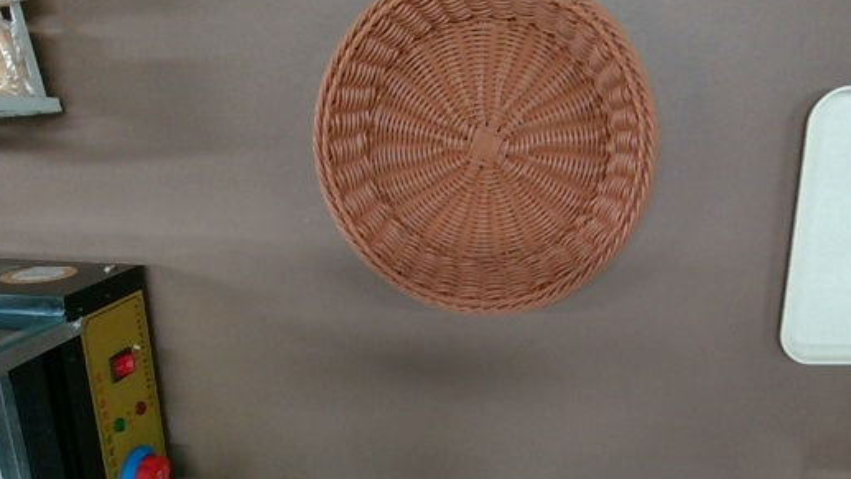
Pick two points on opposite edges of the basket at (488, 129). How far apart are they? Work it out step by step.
Physical size ≈ 28.8 cm
Opposite edges: (315, 136), (655, 136)
Apparent size = 655 − 315 = 340 px
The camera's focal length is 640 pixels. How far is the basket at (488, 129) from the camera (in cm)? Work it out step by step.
Distance from the camera = focal length × physical size / apparent size = 640 × 28.8 / 340 = 54.2 cm
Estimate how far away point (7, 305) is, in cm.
52.8
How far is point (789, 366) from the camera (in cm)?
65.0
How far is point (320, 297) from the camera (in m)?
0.647
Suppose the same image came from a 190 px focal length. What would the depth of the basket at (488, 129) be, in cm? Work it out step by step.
Distance from the camera = focal length × physical size / apparent size = 190 × 28.8 / 340 = 16.1 cm
